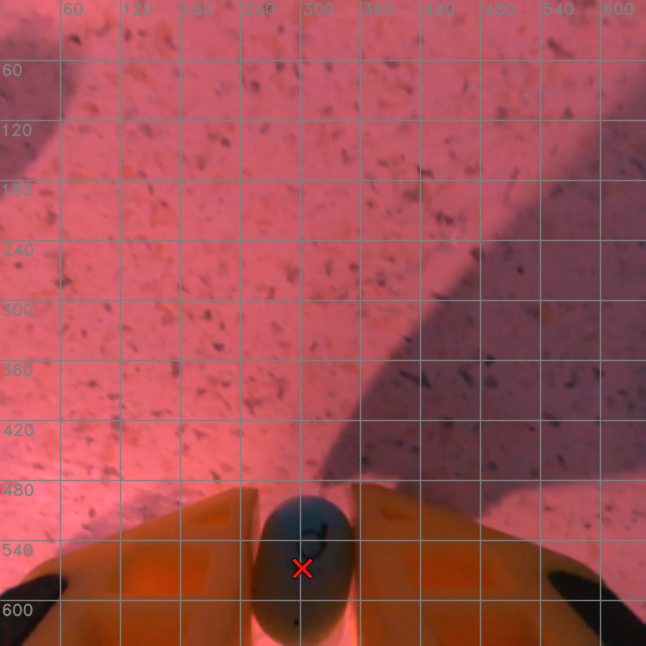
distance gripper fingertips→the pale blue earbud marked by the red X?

1.3 centimeters.

